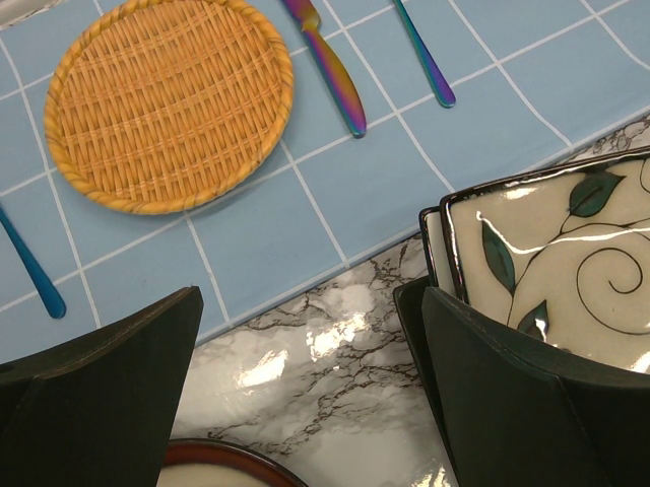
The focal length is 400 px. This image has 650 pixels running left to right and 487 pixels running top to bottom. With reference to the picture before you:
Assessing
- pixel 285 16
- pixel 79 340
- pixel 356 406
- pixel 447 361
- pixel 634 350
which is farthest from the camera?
pixel 285 16

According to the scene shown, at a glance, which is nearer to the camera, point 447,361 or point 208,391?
point 447,361

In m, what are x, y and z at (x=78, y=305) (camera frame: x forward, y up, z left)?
(0.265, -0.039, 0.168)

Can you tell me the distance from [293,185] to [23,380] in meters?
0.219

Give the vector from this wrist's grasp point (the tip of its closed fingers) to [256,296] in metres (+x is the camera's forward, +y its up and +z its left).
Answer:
(0.106, -0.012, 0.039)

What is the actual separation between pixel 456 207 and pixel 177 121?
20.4 centimetres

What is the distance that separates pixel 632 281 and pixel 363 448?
167mm

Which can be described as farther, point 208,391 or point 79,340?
point 208,391

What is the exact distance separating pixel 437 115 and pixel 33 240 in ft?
0.982

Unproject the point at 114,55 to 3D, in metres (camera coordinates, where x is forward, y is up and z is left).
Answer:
(0.294, 0.145, 0.160)

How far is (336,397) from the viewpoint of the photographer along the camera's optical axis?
23.9 cm

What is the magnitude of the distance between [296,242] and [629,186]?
184 mm

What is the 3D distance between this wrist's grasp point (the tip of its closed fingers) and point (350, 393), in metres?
0.115

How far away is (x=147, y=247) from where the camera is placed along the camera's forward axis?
271 millimetres

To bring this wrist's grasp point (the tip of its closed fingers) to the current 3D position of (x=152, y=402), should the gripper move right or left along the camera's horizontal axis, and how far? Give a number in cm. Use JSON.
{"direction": "left", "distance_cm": 4.2}

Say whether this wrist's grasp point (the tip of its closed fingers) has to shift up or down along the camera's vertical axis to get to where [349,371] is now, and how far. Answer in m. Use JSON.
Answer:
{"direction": "down", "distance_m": 0.057}

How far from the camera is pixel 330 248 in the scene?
10.20 inches

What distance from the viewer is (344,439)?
23.3 cm

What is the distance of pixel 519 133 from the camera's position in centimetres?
26.8

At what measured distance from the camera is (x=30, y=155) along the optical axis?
0.297m

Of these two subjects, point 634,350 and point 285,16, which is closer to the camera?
point 634,350

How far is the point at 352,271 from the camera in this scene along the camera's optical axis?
10.16 inches

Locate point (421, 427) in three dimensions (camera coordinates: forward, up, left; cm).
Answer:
(23.2, -10.5, -5.5)

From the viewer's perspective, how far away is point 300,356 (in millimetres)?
247

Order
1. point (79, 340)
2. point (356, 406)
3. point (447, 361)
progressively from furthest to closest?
1. point (356, 406)
2. point (447, 361)
3. point (79, 340)

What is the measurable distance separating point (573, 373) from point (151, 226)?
10.47 inches

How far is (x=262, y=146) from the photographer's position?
25.6 cm
